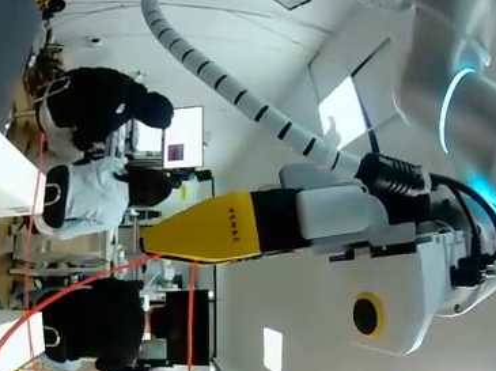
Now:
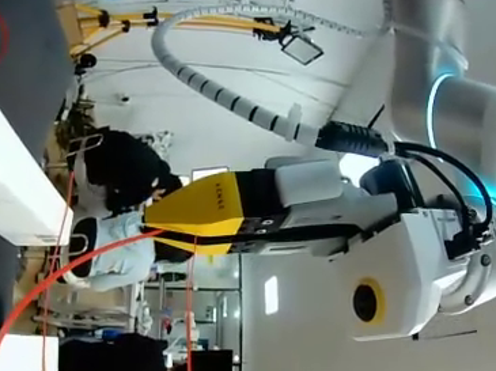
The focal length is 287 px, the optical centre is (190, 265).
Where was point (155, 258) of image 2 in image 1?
[129, 203]
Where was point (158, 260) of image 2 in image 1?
[132, 204]
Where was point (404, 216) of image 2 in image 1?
[419, 247]
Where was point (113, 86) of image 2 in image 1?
[83, 28]
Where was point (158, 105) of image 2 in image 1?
[130, 44]
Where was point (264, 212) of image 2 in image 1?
[283, 245]
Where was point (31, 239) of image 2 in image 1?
[4, 212]
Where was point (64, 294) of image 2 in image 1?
[38, 243]
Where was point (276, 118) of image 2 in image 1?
[312, 143]
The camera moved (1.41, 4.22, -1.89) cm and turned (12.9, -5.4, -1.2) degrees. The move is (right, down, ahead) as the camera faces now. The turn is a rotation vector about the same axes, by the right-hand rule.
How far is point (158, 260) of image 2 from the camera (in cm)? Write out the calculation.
Match in image 1: (132, 204)
Lens distortion: small
Corrected for the turn = (132, 204) rotated by (-12.9, 5.4, 1.2) degrees = (161, 269)
Parallax in y = 269 − 260 = 9 px, too small to triangulate
Depth ≈ 143.4 cm
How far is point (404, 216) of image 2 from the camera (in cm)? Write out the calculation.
Match in image 1: (419, 247)
Lens distortion: too large to triangulate
Depth ≈ 11.5 cm
